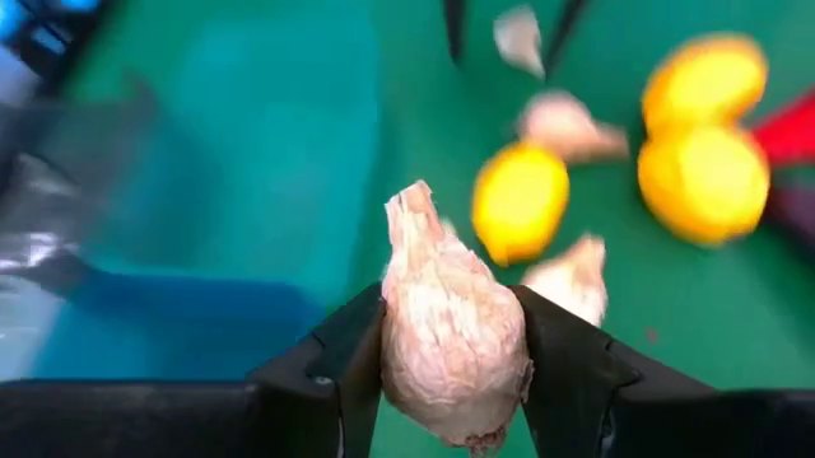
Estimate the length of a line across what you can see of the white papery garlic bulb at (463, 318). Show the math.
Physical size ≈ 3.0 cm
Endpoints: (385, 318), (524, 318)
Apparent size = 524 - 385 = 139 px
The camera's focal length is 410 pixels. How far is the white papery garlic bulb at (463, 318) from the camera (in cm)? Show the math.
Distance from the camera = focal length × physical size / apparent size = 410 × 3.0 / 139 = 8.8 cm
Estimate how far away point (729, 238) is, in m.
0.226
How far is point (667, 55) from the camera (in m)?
0.292
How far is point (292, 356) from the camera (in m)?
0.068
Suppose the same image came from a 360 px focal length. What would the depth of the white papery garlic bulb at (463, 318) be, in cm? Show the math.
Distance from the camera = focal length × physical size / apparent size = 360 × 3.0 / 139 = 7.8 cm
